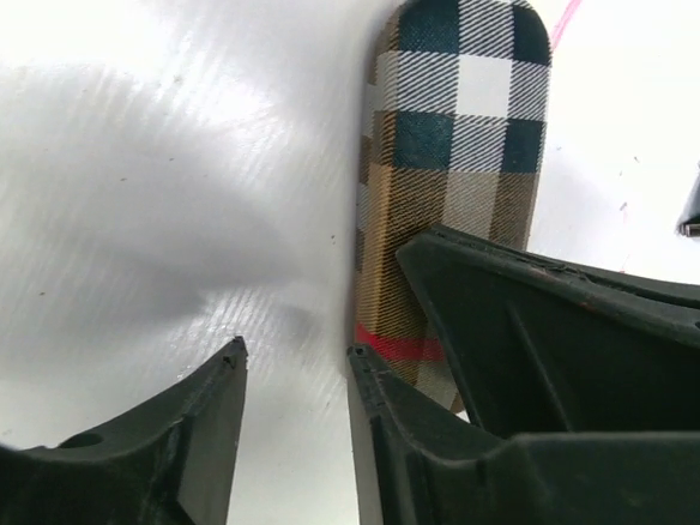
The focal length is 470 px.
The horizontal offset in the image from the tool tip to the plaid case at pixel (453, 125) is 4.8 cm right.
The axial distance from the jaws to the plaid case at pixel (453, 125) is 5.1 cm.
